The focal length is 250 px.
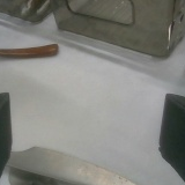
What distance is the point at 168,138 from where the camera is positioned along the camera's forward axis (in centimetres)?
9.5

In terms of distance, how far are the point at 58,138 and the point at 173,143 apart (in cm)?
13.6

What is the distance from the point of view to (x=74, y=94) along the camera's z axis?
0.246 m

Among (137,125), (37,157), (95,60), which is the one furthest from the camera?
(95,60)

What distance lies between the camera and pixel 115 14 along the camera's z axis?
254 millimetres

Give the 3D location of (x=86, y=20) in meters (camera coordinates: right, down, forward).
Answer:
(-0.008, -0.081, 0.283)

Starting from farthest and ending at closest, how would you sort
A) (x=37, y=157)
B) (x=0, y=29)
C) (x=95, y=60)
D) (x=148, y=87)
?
(x=0, y=29), (x=95, y=60), (x=148, y=87), (x=37, y=157)

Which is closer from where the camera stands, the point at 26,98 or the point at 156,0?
the point at 156,0

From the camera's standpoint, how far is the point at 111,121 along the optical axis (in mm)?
218

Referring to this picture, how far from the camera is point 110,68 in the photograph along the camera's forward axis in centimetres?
26.4

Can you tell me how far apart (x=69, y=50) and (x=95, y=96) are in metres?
0.081

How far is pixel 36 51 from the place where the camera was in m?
0.290

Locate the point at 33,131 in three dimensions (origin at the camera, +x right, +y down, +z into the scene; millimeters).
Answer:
(-54, 35, 221)

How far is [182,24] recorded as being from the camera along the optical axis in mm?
257

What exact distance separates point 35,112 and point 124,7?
130 millimetres

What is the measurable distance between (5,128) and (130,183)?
0.100 m

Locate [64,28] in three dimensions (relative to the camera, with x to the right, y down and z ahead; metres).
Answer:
(-0.037, -0.082, 0.318)

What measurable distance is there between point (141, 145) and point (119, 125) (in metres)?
0.025

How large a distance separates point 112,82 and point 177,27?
0.264 ft

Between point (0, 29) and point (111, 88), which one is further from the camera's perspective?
point (0, 29)

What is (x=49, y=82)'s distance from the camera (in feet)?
0.858

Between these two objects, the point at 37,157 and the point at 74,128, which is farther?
the point at 74,128

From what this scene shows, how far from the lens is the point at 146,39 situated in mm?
252
